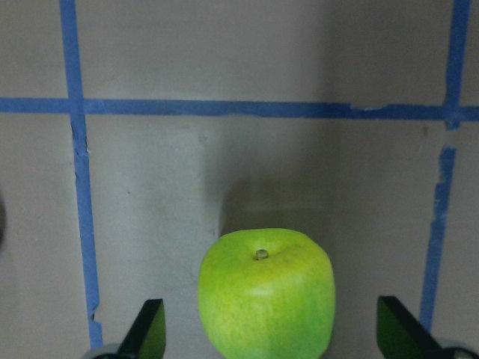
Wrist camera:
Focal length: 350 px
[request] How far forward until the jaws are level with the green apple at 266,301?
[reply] 1.5 centimetres from the fingertips.
